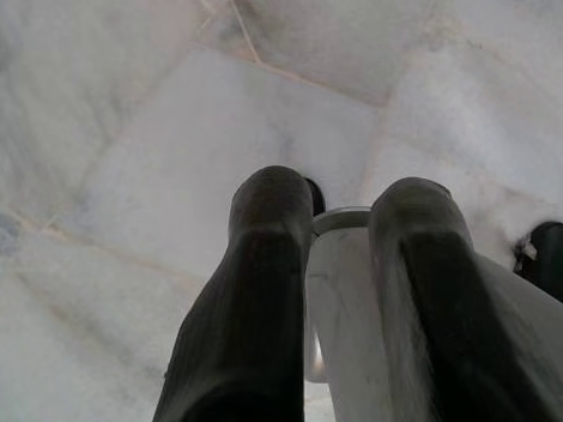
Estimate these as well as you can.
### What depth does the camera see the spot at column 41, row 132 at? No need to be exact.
64 cm

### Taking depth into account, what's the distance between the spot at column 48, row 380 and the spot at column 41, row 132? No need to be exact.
33 cm

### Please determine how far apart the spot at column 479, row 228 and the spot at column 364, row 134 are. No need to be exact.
19 cm

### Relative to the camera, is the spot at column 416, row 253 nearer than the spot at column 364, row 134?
yes

